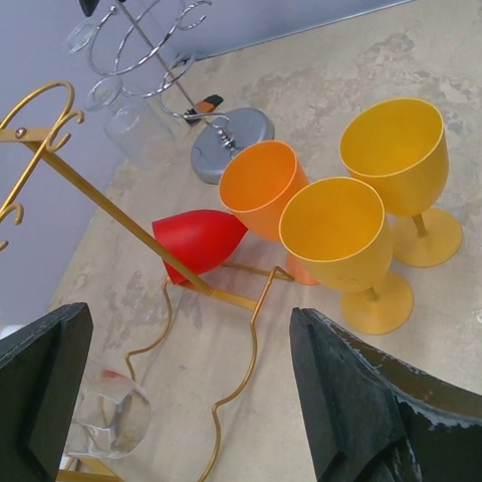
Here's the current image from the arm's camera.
In the direction the gripper is pointing, how far off is the gold rack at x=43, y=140 in inches? Tell me briefly.
Close to 6.8 inches.
Is the closest approach of the TCP's axis to the gold rack within 2 inches? Answer yes or no.
No.
